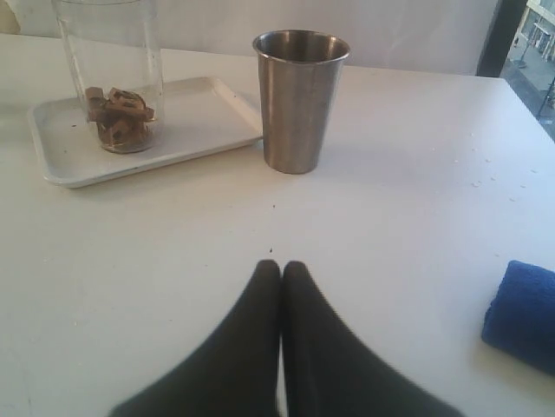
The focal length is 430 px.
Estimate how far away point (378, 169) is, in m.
0.471
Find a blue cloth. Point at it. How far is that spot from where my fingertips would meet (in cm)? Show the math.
Where the fingertips would meet: at (281, 309), depth ≈ 12.0 cm
Blue cloth: at (520, 315), depth ≈ 27.0 cm
Forward = object depth - fingertip depth = 27.0 - 12.0 = 15.0 cm
Right of the fingertips ≈ 15.1 cm
Down from the fingertips ≈ 4.5 cm
Distance = √(forward² + right² + down²) = √(15.0² + 15.1² + 4.5²) = 21.8 cm
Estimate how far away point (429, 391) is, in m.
0.268
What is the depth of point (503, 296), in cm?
27.8
